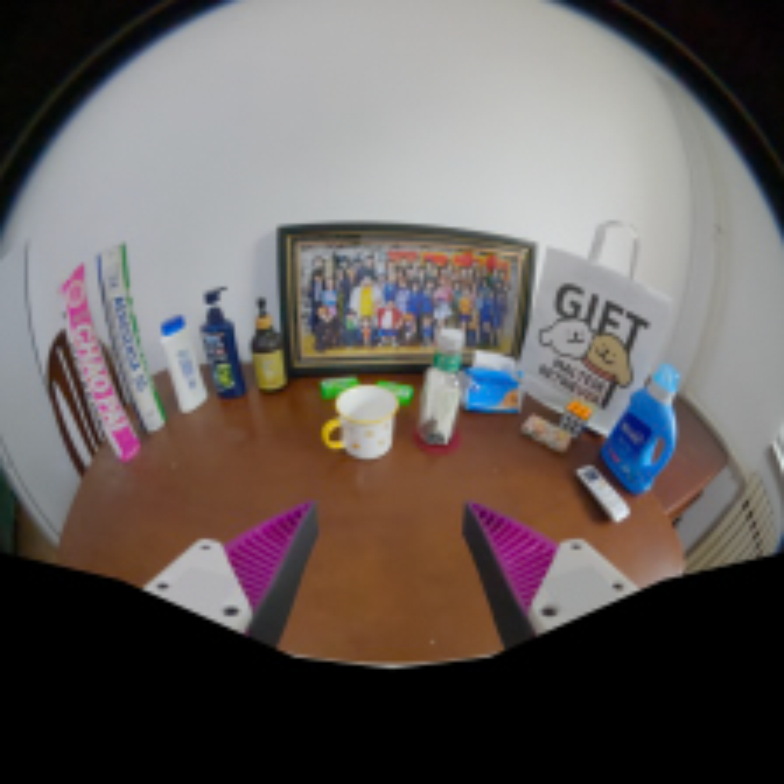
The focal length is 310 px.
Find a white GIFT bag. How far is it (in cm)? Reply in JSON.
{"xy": [596, 334], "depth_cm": 50.9}
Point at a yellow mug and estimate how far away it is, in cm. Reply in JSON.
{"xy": [369, 421], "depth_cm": 44.0}
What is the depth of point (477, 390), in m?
0.599
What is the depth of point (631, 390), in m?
0.479
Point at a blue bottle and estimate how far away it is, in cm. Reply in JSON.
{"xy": [649, 421], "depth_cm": 38.7}
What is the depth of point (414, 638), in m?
0.259
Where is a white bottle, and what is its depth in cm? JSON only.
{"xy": [183, 365], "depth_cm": 50.9}
